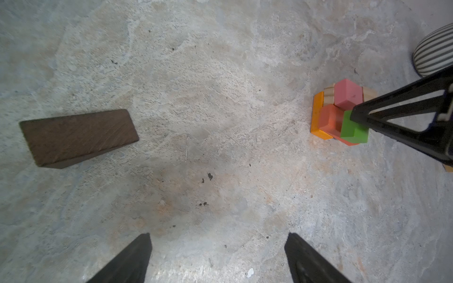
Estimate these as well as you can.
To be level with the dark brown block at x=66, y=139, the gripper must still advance 4.4 centimetres.
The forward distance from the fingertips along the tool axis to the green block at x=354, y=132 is 10.6 centimetres.
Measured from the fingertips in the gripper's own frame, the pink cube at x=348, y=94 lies 16.1 centimetres right, 5.8 centimetres up and 13.9 centimetres forward.
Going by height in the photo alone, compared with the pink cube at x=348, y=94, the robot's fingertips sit lower.
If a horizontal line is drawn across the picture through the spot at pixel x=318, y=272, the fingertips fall above it.
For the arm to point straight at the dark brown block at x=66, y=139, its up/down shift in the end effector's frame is 4.4 centimetres up.
